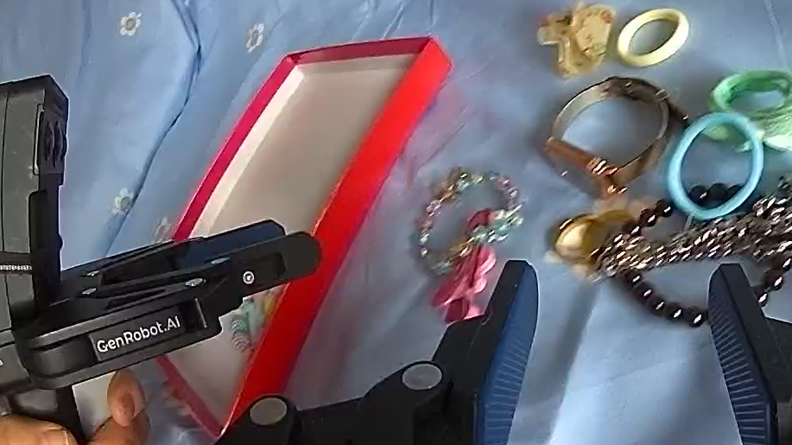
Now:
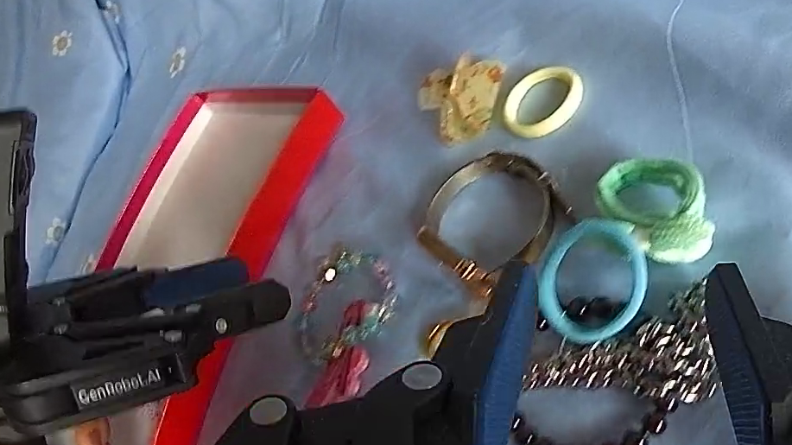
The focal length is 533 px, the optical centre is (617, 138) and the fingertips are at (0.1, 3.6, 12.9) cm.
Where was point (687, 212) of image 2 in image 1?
out of view
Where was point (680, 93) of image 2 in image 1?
[774, 25]
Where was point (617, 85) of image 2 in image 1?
[719, 21]
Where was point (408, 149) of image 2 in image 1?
[523, 84]
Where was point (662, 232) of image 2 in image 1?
[773, 119]
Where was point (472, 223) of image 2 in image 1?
[595, 135]
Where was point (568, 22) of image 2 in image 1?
out of view
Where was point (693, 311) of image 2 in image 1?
out of view
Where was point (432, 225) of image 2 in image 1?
[559, 136]
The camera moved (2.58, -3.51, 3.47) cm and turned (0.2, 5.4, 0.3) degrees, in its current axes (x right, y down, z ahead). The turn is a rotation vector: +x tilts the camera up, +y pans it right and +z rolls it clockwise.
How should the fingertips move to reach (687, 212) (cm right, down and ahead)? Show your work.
Match in image 1: out of view, so can't triangulate
Depth by eye ≈ 16.1 cm
Right of the camera = (x - centre x) · depth / focal length = (687 - 617) · 16.1 / 533 = 2.1 cm
Down from the camera = (y - centre y) · depth / focal length = (212 - 138) · 16.1 / 533 = 2.2 cm
Offset = (right, down, depth) - fingertips = (2.1, 2.2, 16.1) - (0.1, 3.6, 12.9) = (2.0, -1.4, 3.2) cm
Would closing now pinch that exact spot? no
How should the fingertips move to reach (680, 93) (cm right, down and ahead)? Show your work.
Match in image 1: (774, 25)
Lens distortion: too large to triangulate
Depth by eye ≈ 20.9 cm
Right of the camera = (x - centre x) · depth / focal length = (680 - 617) · 20.9 / 533 = 2.5 cm
Down from the camera = (y - centre y) · depth / focal length = (93 - 138) · 20.9 / 533 = -1.8 cm
Offset = (right, down, depth) - fingertips = (2.5, -1.8, 20.9) - (0.1, 3.6, 12.9) = (2.4, -5.4, 8.0) cm
Would closing now pinch that exact spot? no
